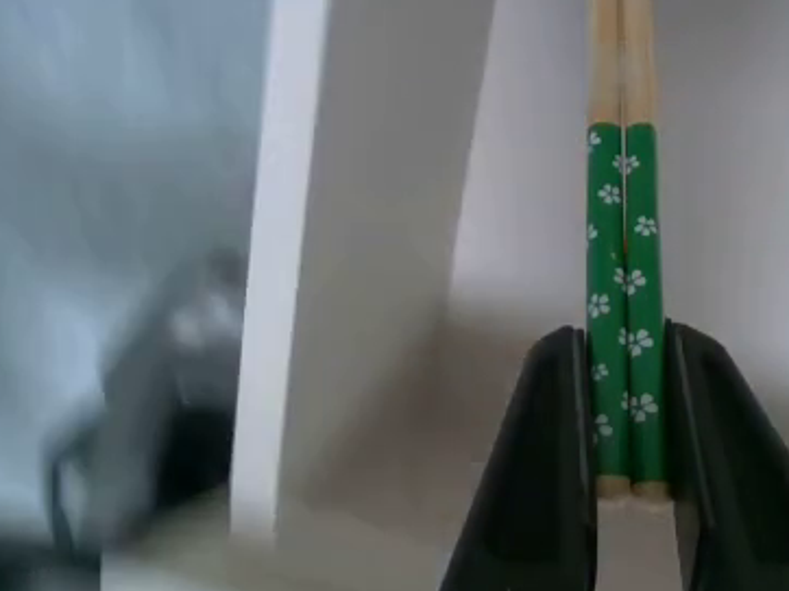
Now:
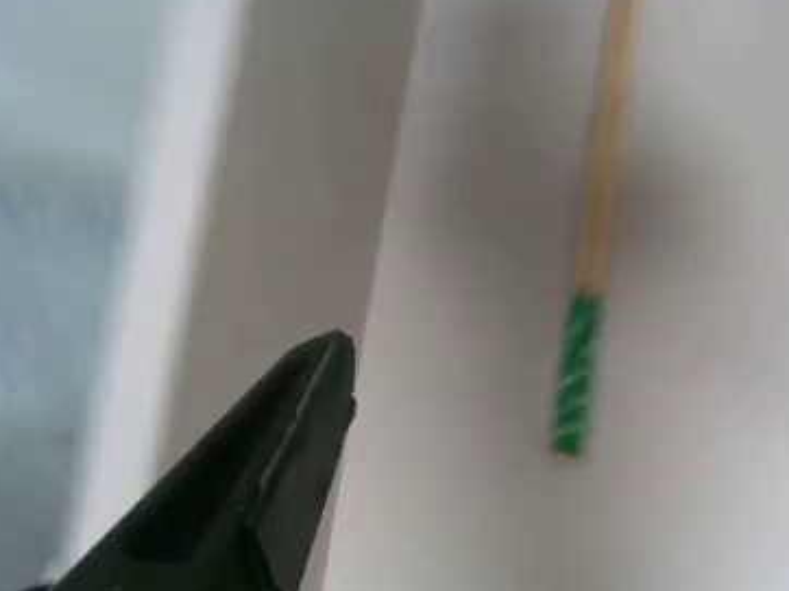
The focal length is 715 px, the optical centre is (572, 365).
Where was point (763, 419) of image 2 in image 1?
out of view
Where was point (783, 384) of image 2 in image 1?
out of view
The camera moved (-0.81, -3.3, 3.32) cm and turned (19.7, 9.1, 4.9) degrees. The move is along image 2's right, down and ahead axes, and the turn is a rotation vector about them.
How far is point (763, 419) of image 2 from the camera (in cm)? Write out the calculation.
Same point in image 1: out of view, so can't triangulate
Depth by eye ≈ 31.5 cm
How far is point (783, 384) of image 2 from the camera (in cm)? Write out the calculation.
Same point in image 1: out of view, so can't triangulate
Depth by eye ≈ 31.5 cm
